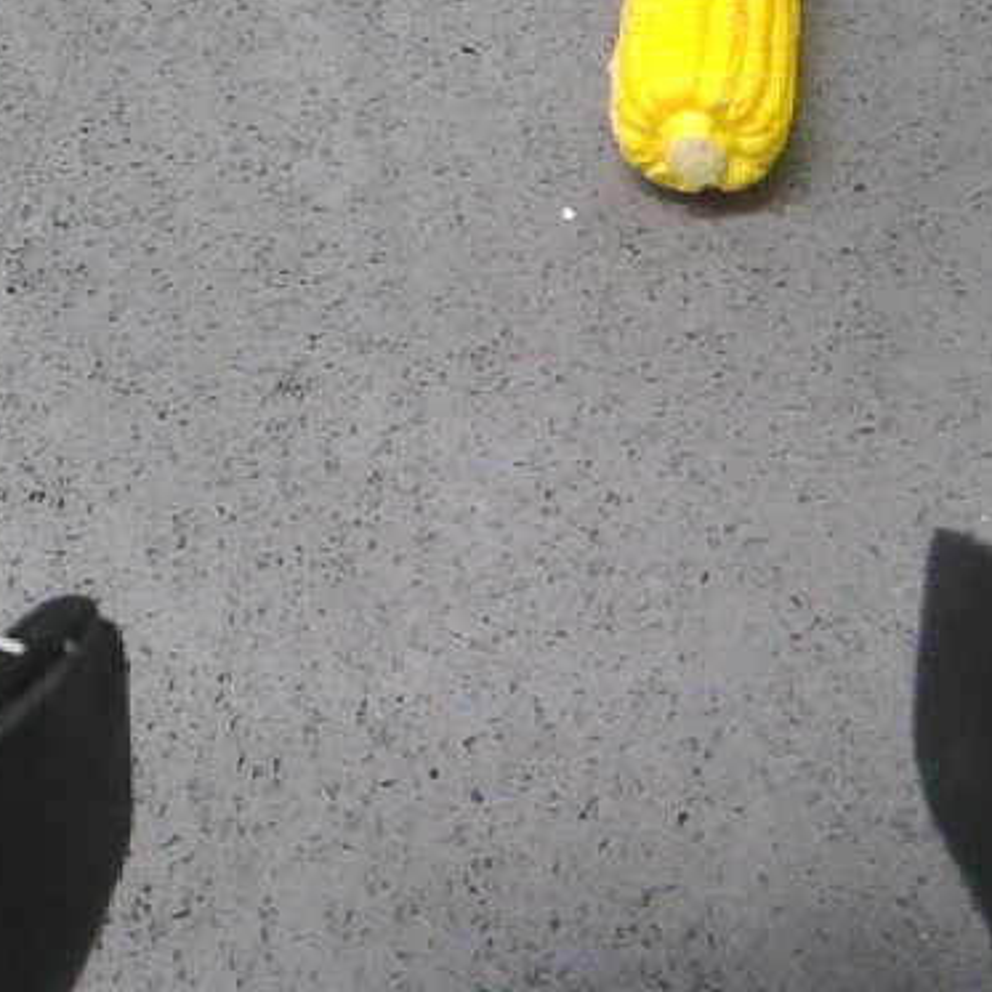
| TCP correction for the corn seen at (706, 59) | Right: 4.7 centimetres, up: 1.6 centimetres |
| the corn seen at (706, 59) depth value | 34.0 centimetres |
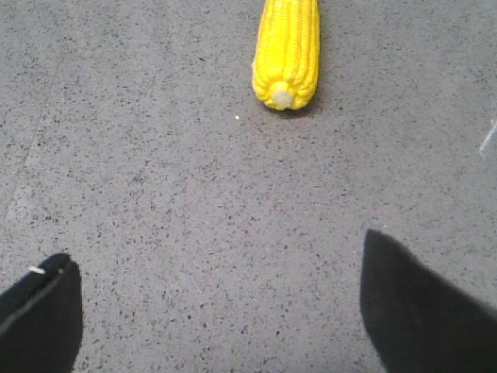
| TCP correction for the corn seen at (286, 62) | Right: 4.7 centimetres, up: 1.6 centimetres |
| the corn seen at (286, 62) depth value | 33.9 centimetres |
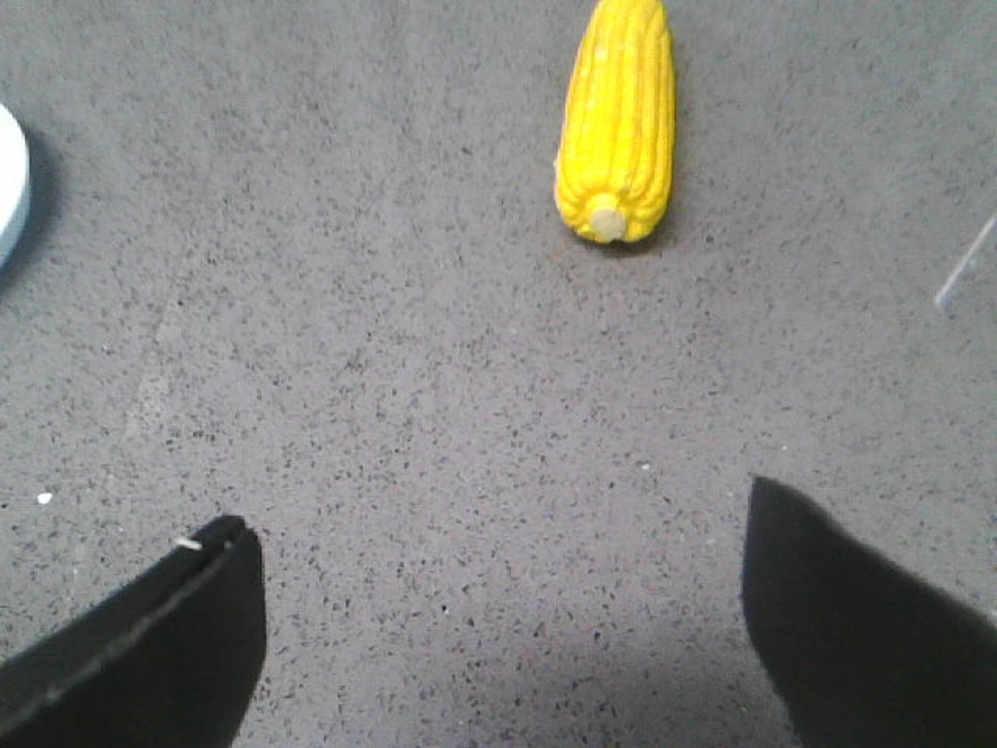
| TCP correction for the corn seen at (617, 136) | Right: 4.7 centimetres, up: 4.4 centimetres |
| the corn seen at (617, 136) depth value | 32.2 centimetres |
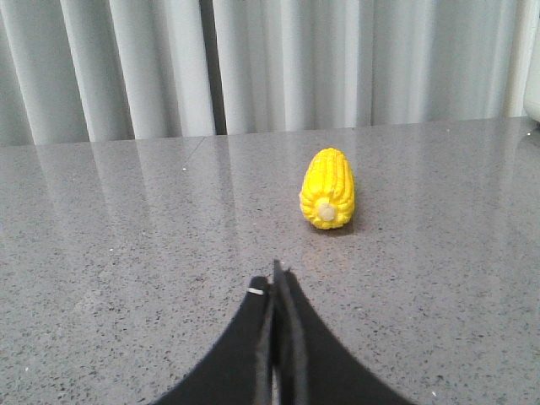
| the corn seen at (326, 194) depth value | 35.8 centimetres |
